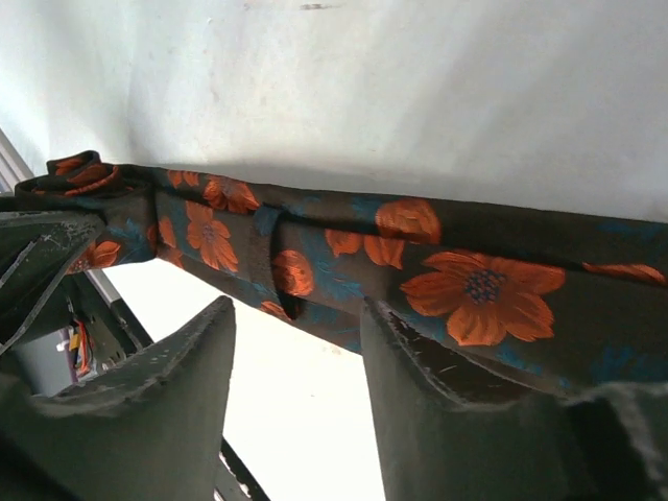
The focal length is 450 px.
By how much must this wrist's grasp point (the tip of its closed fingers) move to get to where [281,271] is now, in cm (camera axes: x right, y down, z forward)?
(-0.9, -0.9, 3.1)

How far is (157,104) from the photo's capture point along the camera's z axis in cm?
22.7

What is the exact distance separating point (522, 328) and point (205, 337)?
0.284ft

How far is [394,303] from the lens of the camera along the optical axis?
0.15m

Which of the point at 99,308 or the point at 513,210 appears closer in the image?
the point at 513,210

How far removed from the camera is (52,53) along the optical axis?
0.28 metres

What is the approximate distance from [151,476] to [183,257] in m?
0.18

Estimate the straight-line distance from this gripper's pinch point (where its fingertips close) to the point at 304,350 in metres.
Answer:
0.07

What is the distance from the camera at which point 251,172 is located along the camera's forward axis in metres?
0.20

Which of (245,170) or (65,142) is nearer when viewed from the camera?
(245,170)

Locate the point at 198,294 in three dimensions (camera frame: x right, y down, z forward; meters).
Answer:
(-0.081, 0.026, 0.261)

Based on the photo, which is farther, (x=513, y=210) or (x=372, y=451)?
(x=372, y=451)

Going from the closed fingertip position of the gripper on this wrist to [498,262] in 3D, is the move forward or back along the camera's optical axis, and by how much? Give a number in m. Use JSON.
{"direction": "back", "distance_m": 0.020}

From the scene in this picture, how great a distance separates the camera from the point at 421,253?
0.464ft

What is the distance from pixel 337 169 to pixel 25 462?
0.14 m

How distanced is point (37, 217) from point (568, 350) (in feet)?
0.72

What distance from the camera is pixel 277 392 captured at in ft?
0.80

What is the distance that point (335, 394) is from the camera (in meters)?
0.21

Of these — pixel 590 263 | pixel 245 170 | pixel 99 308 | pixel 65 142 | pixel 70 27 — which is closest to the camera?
pixel 590 263

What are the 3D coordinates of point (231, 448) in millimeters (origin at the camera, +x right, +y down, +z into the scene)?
(-70, 134, 299)

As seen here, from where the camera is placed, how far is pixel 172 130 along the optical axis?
22.6 cm

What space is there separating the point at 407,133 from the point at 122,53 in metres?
0.17

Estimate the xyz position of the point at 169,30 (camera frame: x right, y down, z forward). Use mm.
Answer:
(-77, -102, 202)

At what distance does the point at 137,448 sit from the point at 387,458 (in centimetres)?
6.6

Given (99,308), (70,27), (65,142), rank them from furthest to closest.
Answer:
1. (99,308)
2. (65,142)
3. (70,27)

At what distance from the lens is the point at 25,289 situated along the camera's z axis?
0.20 meters

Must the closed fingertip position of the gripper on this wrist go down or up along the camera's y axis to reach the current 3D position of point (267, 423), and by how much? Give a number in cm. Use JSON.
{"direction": "down", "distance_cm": 8.3}
